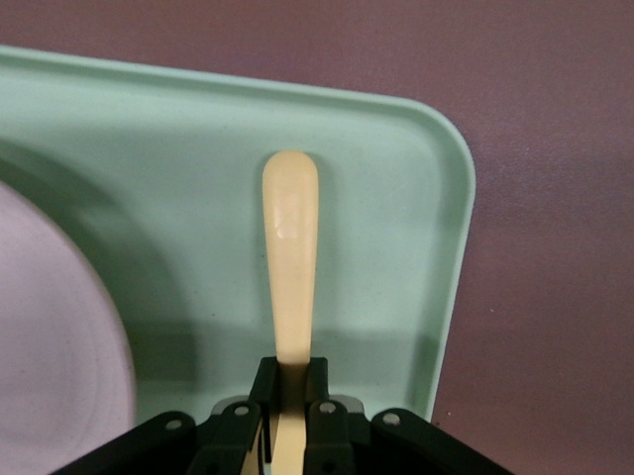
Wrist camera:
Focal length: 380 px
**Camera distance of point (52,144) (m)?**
That's 0.150 m.

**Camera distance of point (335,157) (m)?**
That's 0.155 m.

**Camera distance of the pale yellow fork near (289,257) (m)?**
That's 0.138 m.

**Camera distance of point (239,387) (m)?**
That's 0.173 m.

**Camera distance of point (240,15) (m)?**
That's 0.146 m.

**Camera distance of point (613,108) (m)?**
That's 0.158 m.

